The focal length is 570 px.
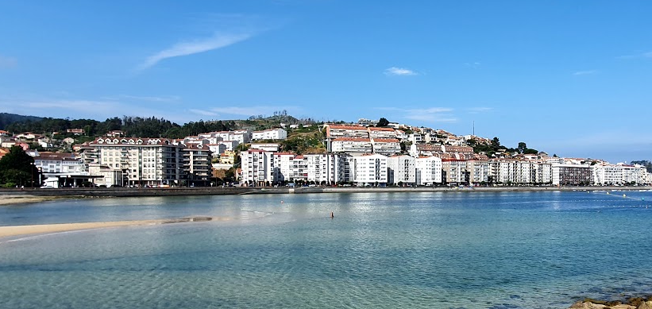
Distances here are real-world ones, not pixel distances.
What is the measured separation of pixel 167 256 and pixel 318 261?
22.3 feet

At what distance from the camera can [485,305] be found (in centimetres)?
1460

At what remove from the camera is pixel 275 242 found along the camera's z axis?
31813mm

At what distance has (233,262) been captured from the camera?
2437 centimetres

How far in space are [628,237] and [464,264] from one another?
14.8 m

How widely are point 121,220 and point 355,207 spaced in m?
29.6

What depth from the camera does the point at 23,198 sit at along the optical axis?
8886 centimetres

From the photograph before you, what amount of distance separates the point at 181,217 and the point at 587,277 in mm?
40348

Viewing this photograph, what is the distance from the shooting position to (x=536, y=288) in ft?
54.5

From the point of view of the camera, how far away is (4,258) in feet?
87.5

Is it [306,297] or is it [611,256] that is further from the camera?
[611,256]

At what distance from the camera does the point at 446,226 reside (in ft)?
133

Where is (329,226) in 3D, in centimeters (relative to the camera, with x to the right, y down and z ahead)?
(51, 542, 4246)

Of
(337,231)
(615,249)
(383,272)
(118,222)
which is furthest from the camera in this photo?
(118,222)

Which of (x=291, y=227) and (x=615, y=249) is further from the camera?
(x=291, y=227)

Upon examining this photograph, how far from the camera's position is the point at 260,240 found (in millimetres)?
33106

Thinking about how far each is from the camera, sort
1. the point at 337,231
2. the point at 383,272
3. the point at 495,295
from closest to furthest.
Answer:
the point at 495,295 → the point at 383,272 → the point at 337,231

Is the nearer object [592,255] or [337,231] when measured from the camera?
[592,255]

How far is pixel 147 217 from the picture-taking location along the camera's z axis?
175 ft

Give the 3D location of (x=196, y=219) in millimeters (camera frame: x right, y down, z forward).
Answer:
(-10016, 5460, 49094)

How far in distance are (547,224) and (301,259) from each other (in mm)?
24011

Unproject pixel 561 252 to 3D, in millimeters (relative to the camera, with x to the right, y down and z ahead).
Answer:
(10994, 4593, 24740)

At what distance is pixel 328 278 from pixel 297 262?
14.2 feet
